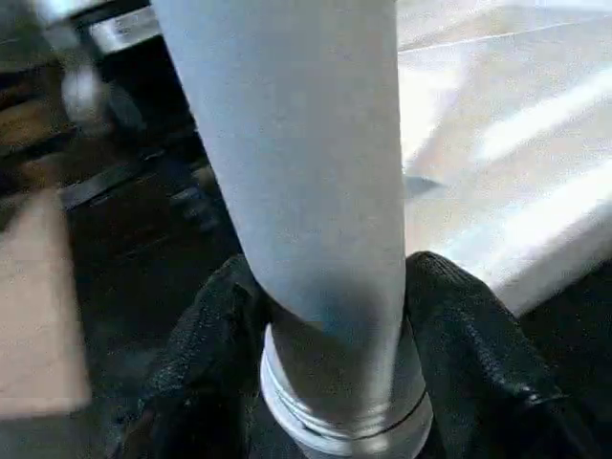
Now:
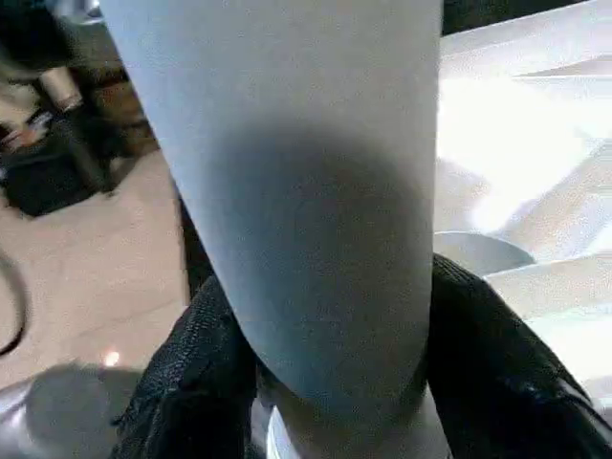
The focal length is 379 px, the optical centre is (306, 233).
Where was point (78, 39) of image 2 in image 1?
out of view
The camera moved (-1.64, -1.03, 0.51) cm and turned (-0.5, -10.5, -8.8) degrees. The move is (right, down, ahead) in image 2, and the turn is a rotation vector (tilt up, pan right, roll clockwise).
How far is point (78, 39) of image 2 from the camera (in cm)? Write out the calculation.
In image 1: out of view, so can't triangulate
Depth ~ 21.7 cm
